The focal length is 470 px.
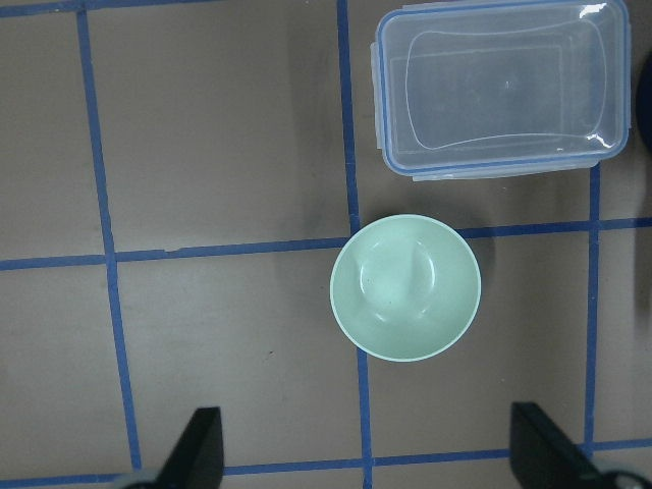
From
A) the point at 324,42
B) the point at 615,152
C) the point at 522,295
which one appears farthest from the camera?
the point at 522,295

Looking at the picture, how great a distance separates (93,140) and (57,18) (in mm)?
114

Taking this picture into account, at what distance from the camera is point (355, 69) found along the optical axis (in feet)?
1.458

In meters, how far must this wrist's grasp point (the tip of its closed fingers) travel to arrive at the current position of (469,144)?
0.279

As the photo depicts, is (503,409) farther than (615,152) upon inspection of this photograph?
Yes

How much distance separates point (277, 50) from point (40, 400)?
16.93 inches

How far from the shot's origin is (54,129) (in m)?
0.451

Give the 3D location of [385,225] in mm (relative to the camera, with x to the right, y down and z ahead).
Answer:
(52, -17, 430)

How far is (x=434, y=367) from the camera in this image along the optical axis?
48.8 centimetres

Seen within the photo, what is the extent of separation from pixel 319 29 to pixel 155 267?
0.278 m

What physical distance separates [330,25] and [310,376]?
343 millimetres

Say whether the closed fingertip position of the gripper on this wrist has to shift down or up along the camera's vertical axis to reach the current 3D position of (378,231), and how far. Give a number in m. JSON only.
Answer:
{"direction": "up", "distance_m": 0.070}

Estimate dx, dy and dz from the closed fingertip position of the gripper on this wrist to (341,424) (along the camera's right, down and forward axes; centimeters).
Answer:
(0.3, 13.1, 33.7)

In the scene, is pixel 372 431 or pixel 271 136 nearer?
pixel 271 136

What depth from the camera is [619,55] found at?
1.213 feet

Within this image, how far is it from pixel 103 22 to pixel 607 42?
1.430 feet

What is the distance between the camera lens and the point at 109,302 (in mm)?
476

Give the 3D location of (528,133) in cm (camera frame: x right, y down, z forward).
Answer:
(16.0, -8.9, 38.0)

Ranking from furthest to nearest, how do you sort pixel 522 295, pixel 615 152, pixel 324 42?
pixel 522 295 → pixel 324 42 → pixel 615 152

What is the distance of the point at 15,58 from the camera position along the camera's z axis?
1.449 feet

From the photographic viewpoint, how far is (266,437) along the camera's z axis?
1.637 ft

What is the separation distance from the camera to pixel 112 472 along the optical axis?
1.654ft

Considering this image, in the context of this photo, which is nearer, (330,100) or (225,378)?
(330,100)

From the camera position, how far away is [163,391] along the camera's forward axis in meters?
0.491

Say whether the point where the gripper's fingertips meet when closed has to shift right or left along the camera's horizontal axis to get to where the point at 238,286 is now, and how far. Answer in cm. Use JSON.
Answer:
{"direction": "left", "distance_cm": 10.1}

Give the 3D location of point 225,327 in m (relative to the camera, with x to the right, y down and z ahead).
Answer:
(-0.104, 0.084, 0.481)

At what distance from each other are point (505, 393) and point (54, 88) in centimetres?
53.9
